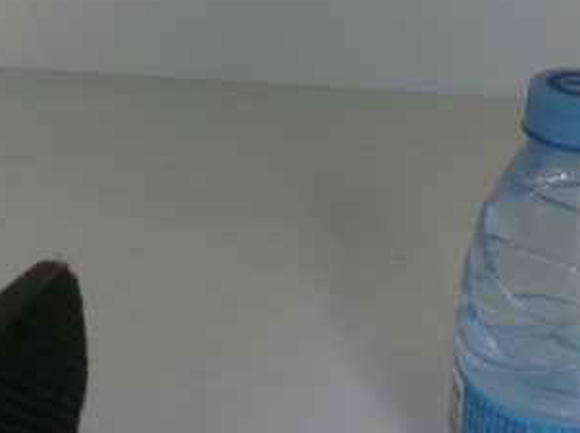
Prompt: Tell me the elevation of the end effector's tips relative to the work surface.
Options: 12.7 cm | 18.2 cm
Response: 18.2 cm

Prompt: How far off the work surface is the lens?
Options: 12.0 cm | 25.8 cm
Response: 25.8 cm

